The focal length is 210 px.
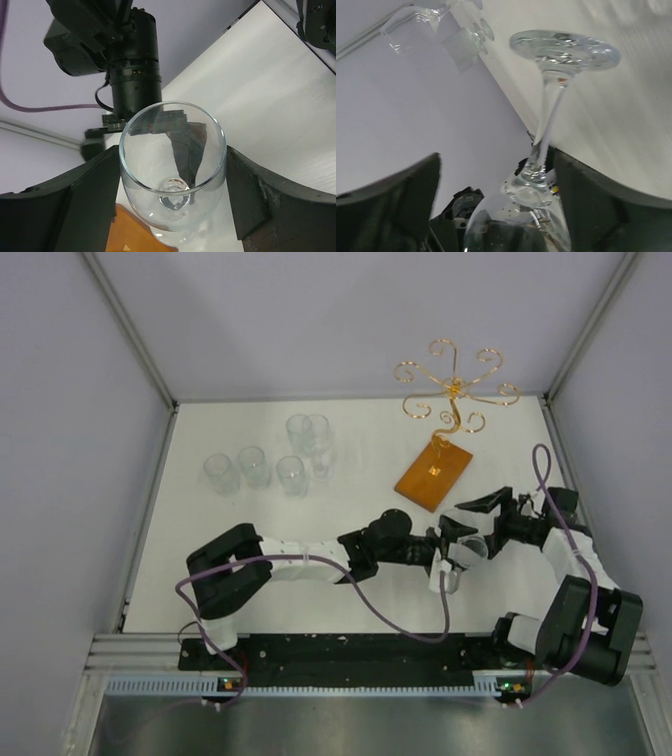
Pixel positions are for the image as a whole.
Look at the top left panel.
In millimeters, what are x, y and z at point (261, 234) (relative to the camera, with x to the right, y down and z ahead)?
(37, 44, 82)

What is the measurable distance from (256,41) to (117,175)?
344mm

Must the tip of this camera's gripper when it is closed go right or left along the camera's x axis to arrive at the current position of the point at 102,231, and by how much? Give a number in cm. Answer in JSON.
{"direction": "left", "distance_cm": 3.7}

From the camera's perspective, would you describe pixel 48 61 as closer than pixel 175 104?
No

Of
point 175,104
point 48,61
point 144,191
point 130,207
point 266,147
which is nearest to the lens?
point 144,191

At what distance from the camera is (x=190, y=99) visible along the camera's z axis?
433 mm

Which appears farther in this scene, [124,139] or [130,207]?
[130,207]

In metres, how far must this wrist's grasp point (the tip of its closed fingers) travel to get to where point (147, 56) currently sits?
0.12

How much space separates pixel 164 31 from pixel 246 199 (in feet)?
1.51

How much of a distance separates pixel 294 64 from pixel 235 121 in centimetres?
11.7

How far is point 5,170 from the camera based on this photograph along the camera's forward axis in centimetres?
59.0

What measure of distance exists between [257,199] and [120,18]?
7.43 inches

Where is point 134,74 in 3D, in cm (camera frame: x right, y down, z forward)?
(-3.7, -5.4, 21.3)

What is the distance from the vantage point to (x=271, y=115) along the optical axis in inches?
11.43

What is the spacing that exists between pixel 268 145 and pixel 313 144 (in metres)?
0.05

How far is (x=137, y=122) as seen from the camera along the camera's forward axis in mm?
145

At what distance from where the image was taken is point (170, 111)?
15.2 cm

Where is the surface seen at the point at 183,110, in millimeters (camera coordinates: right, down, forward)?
(10, -12, 152)

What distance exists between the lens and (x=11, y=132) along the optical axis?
65.1 centimetres

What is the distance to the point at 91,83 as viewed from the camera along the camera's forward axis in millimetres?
573

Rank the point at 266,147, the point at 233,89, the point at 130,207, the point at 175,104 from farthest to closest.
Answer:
the point at 130,207
the point at 233,89
the point at 266,147
the point at 175,104

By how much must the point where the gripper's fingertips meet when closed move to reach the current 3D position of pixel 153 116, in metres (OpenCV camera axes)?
(-0.013, -0.026, 0.001)

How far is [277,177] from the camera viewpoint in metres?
0.09

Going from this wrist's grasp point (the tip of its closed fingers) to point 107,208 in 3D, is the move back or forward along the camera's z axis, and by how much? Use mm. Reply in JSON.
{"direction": "back", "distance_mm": 35}

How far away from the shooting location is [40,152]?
681mm

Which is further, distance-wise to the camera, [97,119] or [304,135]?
[97,119]
